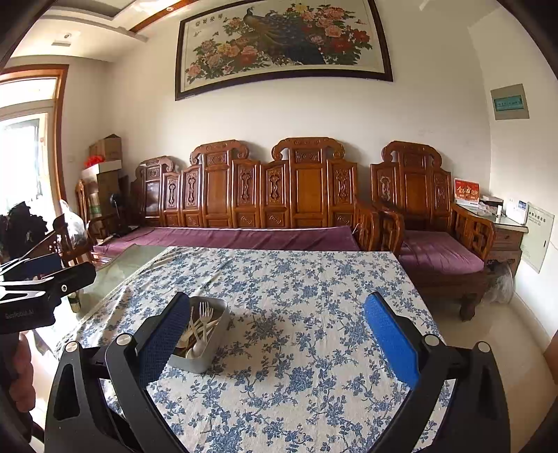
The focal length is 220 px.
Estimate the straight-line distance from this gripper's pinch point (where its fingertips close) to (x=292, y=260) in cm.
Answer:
70.1

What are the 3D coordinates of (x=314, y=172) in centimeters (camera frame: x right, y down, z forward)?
(25.5, -44.0, 145.1)

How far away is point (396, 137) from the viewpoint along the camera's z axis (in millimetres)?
1295

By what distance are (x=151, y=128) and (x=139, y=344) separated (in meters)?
2.213

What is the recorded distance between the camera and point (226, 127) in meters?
1.517

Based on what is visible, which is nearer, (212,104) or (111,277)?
(111,277)

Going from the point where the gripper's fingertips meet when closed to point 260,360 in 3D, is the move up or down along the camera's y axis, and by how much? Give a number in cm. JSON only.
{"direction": "down", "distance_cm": 23.2}

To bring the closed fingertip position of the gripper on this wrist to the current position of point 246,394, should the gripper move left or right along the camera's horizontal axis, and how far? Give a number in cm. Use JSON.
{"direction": "left", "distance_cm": 6.0}

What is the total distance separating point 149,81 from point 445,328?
9.942 feet

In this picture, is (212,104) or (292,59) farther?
(212,104)

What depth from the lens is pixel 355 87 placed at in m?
1.230

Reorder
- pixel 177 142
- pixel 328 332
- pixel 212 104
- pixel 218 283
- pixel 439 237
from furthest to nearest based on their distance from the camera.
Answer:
pixel 177 142 > pixel 212 104 > pixel 439 237 > pixel 218 283 > pixel 328 332

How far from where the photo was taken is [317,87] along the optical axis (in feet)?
4.232

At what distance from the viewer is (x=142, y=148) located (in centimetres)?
170.1

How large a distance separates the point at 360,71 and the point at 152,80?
6.270ft

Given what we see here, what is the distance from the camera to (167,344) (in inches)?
3.16

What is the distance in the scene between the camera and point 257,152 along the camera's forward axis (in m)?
1.544

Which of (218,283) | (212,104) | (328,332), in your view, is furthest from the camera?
(212,104)

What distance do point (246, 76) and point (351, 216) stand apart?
1350 mm

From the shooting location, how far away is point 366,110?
1280mm

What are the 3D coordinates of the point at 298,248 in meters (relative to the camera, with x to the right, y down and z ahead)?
(0.113, 0.074, 1.190)

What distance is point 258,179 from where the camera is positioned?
1535 mm

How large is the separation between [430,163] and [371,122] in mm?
548

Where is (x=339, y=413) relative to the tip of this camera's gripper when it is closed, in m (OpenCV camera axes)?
(0.108, 0.276, 0.139)

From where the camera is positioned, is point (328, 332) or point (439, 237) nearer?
point (328, 332)

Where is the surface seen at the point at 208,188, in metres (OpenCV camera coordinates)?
(-0.555, -0.374, 1.623)

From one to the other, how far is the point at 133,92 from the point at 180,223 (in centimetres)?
159.9
